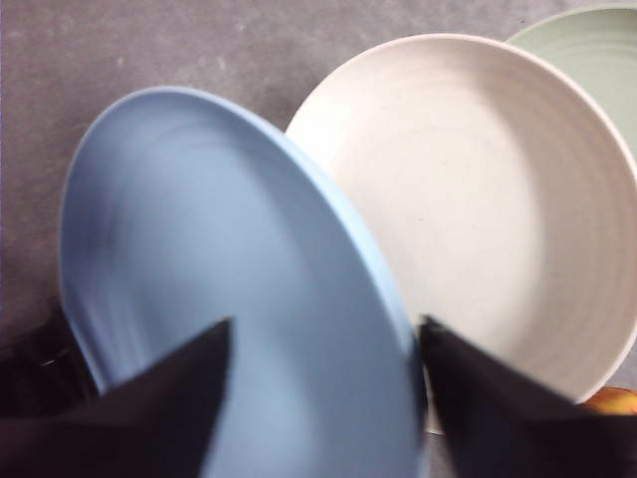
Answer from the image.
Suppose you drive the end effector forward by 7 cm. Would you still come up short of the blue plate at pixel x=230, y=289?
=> nope
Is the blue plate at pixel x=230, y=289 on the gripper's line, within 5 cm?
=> yep
